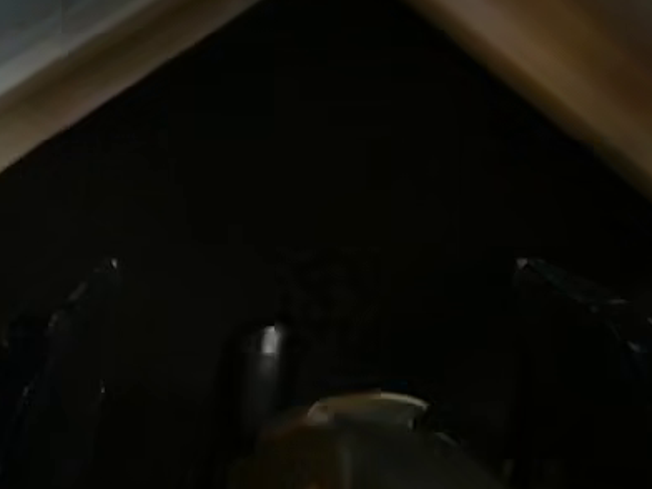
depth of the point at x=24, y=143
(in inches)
About 22.0 inches from the camera.
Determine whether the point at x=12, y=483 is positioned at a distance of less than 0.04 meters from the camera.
No.
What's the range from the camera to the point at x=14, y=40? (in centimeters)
45.2 centimeters from the camera.
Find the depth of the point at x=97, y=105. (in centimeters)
That's 58.0 centimeters.
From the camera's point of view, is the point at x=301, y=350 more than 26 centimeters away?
Yes.
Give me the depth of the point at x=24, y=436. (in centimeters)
The camera is 7.0 centimeters from the point at x=24, y=436.
